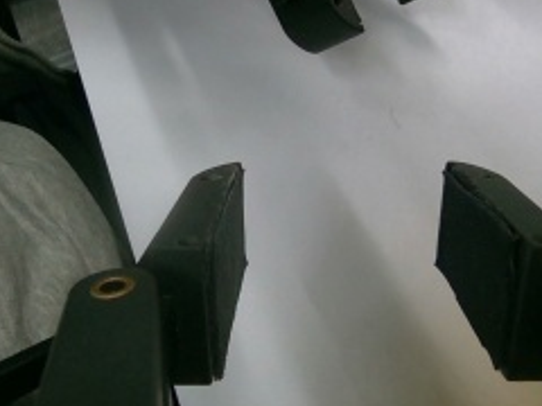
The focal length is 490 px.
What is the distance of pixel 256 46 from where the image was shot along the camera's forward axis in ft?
0.64

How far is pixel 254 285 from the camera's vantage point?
5.65 inches

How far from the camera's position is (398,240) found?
0.14 metres

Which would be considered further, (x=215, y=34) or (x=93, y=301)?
(x=215, y=34)

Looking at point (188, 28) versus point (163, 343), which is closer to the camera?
point (163, 343)

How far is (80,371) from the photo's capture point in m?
0.06

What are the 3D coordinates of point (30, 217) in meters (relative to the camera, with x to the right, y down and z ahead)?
(-0.095, 0.006, 0.204)

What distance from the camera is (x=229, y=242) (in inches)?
3.52

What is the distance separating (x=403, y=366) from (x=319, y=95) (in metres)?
0.10

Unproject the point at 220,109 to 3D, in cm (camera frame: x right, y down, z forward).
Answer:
(-1.8, -3.5, 18.2)

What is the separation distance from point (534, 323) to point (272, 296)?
8.0 cm

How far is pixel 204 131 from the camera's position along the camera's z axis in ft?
0.58

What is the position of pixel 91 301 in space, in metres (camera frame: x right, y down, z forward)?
(-0.024, 0.013, 0.069)

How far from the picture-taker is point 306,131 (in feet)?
0.55

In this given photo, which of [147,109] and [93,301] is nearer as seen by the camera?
[93,301]

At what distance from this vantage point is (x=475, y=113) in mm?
160

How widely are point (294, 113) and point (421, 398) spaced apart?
0.331 ft

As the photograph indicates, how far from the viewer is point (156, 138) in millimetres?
180

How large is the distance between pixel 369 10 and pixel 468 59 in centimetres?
4.8

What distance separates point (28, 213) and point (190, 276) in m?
0.16

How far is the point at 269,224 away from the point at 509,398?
8.0 cm

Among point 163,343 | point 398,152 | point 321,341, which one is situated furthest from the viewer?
point 398,152

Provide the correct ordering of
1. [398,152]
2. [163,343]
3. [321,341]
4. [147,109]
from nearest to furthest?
[163,343], [321,341], [398,152], [147,109]
